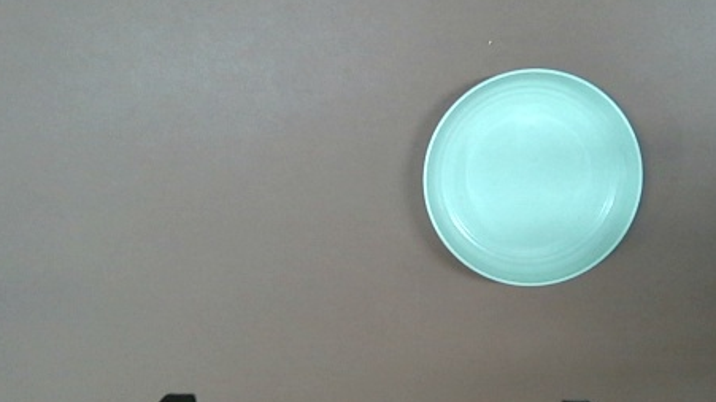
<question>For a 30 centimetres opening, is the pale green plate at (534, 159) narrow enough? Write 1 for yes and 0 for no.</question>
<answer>1</answer>
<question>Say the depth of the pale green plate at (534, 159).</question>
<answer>53.8 centimetres</answer>
